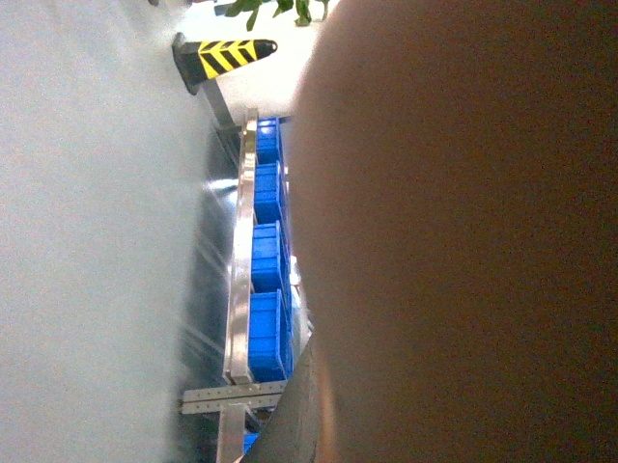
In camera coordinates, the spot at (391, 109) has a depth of 0.055 m.
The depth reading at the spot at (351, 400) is 0.068 m.
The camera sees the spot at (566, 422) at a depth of 0.049 m.
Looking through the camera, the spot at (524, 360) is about 0.050 m away.
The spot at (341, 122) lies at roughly 0.061 m from the camera.
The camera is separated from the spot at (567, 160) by 0.046 m.
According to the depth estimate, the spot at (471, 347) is 0.051 m from the camera.
